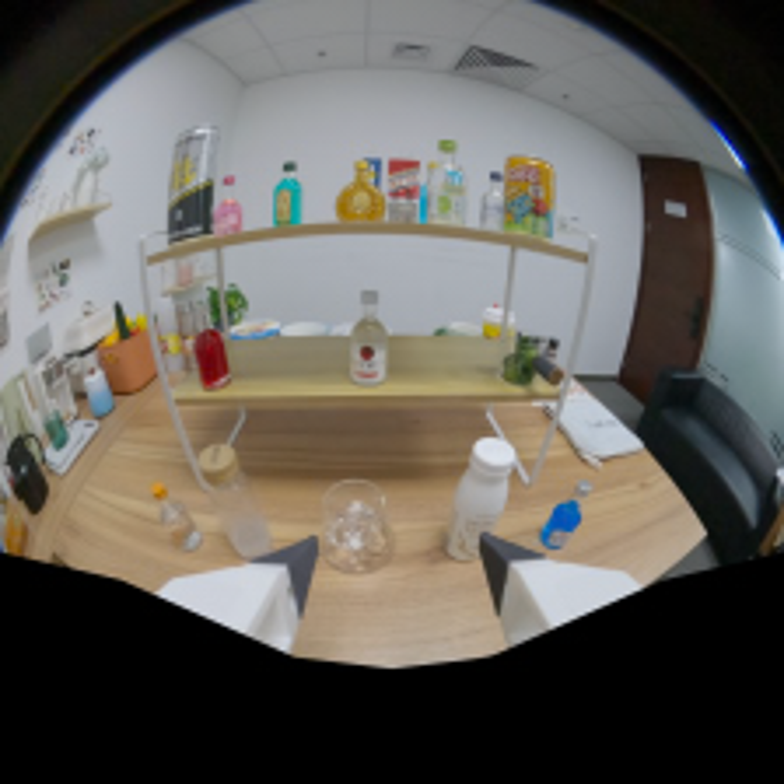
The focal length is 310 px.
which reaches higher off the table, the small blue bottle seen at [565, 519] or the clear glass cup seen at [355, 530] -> small blue bottle
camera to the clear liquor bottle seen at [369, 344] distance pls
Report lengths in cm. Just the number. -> 30
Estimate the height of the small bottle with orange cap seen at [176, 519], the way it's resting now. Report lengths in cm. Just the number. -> 10
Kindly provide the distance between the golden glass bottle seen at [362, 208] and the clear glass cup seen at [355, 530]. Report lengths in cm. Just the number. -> 37
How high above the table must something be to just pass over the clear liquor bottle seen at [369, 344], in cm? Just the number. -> 26
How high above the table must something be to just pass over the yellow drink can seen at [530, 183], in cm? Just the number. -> 41
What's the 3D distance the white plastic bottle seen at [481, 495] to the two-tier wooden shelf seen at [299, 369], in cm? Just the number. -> 25
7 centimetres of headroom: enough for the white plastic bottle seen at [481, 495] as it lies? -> Nope
